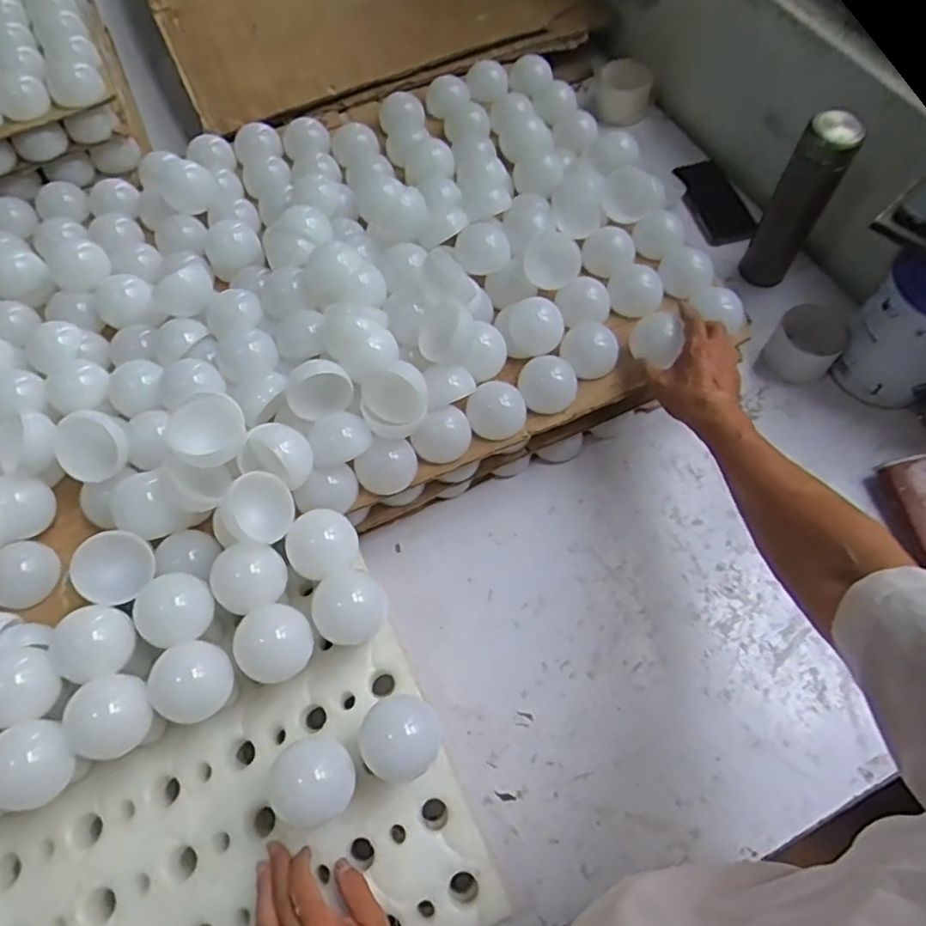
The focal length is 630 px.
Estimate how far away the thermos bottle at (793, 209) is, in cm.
80.2
